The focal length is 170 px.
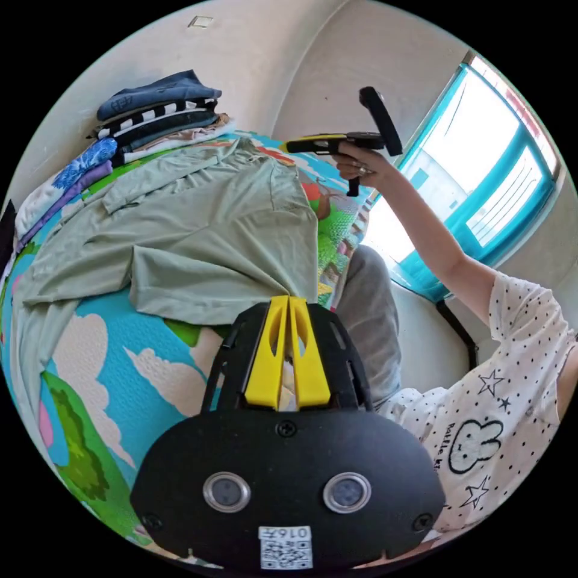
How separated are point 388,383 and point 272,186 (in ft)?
2.12

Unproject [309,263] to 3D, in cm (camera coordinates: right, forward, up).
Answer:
(2.8, 28.1, 5.3)

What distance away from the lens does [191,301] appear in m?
0.20

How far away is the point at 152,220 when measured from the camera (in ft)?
0.77

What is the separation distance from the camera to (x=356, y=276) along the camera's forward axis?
415 millimetres

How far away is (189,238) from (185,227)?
0.107 ft

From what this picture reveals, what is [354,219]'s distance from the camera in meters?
0.46

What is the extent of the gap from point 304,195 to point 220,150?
368mm

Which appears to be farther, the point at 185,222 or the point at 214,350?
the point at 185,222

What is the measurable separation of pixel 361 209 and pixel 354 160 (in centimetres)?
31.5

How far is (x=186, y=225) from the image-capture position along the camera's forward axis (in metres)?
0.25

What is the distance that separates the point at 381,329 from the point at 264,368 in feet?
1.38

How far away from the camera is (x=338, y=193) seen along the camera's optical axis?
1.683 feet

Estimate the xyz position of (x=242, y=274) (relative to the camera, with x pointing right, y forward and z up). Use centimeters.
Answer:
(-7.2, 23.9, 3.0)

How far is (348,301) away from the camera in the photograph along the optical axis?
1.378 feet

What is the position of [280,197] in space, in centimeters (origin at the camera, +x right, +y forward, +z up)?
(-2.7, 36.7, 23.1)

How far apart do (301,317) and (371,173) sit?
0.33 metres

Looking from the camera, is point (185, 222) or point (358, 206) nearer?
point (185, 222)

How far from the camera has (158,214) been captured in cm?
24.7

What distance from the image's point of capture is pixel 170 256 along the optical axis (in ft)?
0.67

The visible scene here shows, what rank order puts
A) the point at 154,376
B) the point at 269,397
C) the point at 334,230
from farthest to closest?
1. the point at 334,230
2. the point at 154,376
3. the point at 269,397

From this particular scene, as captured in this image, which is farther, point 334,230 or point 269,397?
point 334,230

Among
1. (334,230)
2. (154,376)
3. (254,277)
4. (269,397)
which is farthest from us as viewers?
(334,230)
